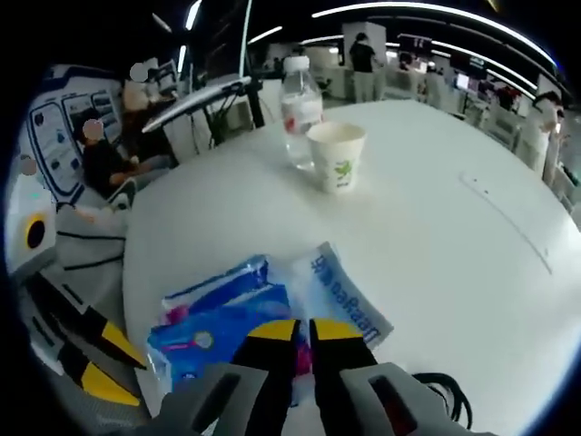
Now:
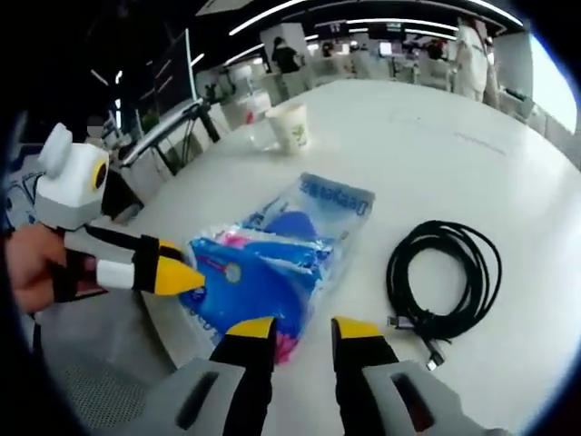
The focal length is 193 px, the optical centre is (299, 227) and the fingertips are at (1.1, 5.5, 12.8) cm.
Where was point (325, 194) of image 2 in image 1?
[337, 294]
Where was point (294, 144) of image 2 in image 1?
[333, 183]
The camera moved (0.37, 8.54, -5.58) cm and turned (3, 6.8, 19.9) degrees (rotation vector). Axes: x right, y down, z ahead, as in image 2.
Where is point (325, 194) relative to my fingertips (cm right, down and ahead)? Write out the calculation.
Same point in image 1: (337, 294)
Lens distortion: small
Corrected for the turn = (337, 294) rotated by (-3, -6.8, -19.9) degrees = (337, 291)
Parallax in y = 291 - 194 = 97 px
Pixels from centre = 291 - 227 = 64 px
Depth = (focal length * move down - pixels from centre * move ahead) / parallax = (193 * 8.54 - 64 * (-5.58)) / 97 = (1648.22 - (-357.12)) / 97 = 2005.34 / 97 = 20.7 cm
Right of the camera = (x - centre x) * depth / focal length = (325 - 299) * 20.7 / 193 = 2.8 cm
Down from the camera = (y - centre y) * depth / focal length = (194 - 227) * 20.7 / 193 = -3.5 cm
Offset = (right, down, depth) - fingertips = (2.8, -3.5, 20.7) - (1.1, 5.5, 12.8) = (1.7, -9.0, 7.9) cm
Between the fingers? no
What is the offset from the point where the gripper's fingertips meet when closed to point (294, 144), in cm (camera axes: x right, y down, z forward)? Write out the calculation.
Same point in image 1: (333, 183)
Lens distortion: too large to triangulate
Depth ~ 29.7 cm
Right of the camera ~ -0.7 cm
Down from the camera ~ -13.6 cm
Offset = (right, down, depth) - fingertips = (-0.7, -13.6, 29.7) - (1.1, 5.5, 12.8) = (-1.8, -19.1, 16.9) cm
Between the fingers? no
